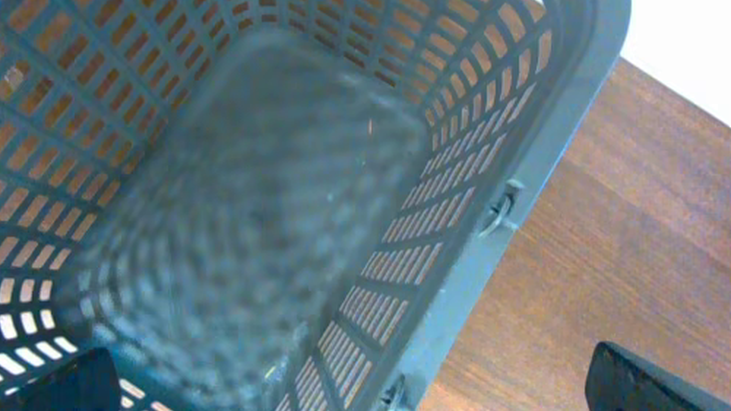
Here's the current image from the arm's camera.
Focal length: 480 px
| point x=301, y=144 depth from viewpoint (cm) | 48.2 |
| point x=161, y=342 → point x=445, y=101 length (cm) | 34.8 |
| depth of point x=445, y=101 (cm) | 44.0 |
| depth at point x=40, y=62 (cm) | 27.9 |
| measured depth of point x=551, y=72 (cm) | 24.1 |
